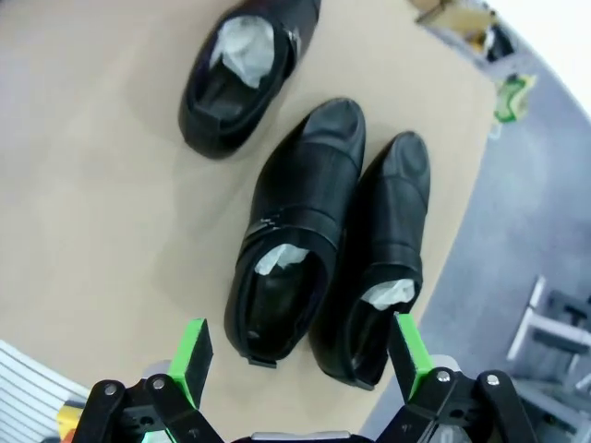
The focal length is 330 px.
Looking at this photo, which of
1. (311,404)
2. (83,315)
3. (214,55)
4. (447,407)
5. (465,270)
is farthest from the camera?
(465,270)

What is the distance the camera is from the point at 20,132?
281 millimetres

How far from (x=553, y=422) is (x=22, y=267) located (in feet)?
7.755

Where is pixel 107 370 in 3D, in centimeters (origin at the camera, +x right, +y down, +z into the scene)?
(-21.6, 16.3, 31.9)

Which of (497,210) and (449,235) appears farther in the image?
(497,210)

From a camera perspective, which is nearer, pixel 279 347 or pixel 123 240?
pixel 279 347

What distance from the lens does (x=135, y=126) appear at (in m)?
0.313

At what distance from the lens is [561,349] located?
5.167ft

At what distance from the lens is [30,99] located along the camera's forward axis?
28.0 centimetres

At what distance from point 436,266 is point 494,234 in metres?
1.357

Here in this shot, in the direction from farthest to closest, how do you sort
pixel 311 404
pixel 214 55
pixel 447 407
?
pixel 311 404
pixel 214 55
pixel 447 407

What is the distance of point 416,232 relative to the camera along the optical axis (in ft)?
1.034

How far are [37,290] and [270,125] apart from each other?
0.324m

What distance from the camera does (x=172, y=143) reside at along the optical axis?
0.323 m

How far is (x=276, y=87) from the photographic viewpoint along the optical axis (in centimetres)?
27.8

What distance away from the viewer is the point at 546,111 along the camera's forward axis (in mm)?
1549

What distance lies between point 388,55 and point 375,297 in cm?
28.9

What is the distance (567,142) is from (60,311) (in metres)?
2.499

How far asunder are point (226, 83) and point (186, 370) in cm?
27.1

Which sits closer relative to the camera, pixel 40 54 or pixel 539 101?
pixel 40 54

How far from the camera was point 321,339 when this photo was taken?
12.23 inches

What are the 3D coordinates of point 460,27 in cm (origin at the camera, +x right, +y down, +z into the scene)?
(73.1, -89.4, 117.3)

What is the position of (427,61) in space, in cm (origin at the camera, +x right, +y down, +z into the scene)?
(17.3, -22.0, 38.0)
